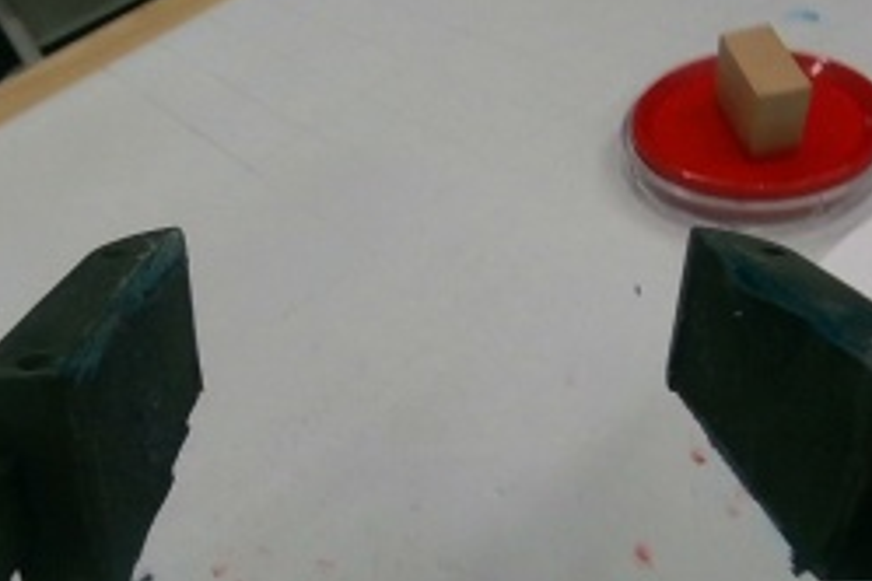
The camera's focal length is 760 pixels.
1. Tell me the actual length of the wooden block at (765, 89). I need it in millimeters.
My estimate is 39 mm.
